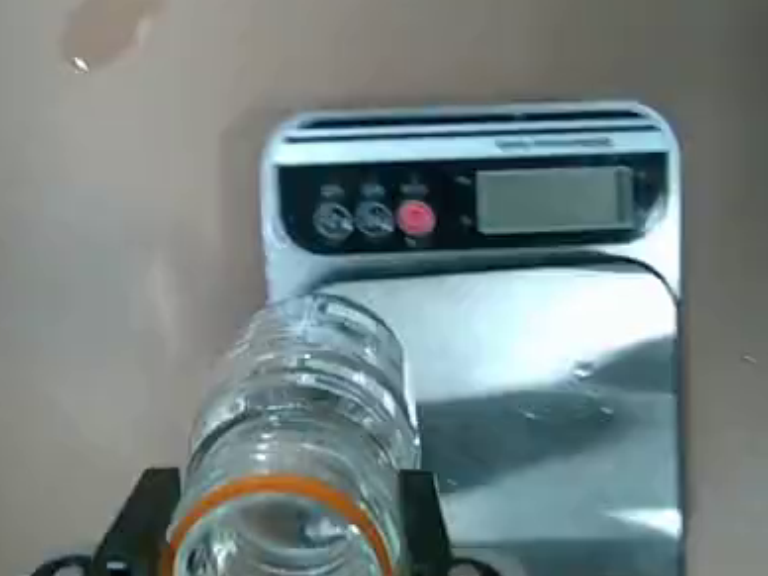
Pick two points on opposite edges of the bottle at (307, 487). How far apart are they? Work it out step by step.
Actual span ≈ 3.9 cm
Endpoints: (183, 473), (399, 499)
Apparent span = √((399 - 183)² + (499 - 473)²) = 218 px
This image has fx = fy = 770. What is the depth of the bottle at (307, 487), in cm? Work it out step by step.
Distance from the camera = focal length × actual span / apparent span = 770 × 3.9 / 218 = 13.8 cm
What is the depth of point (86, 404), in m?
0.29
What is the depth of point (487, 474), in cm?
27.8
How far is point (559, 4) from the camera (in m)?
0.28
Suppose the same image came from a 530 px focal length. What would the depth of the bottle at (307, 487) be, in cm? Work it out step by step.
Distance from the camera = focal length × actual span / apparent span = 530 × 3.9 / 218 = 9.5 cm
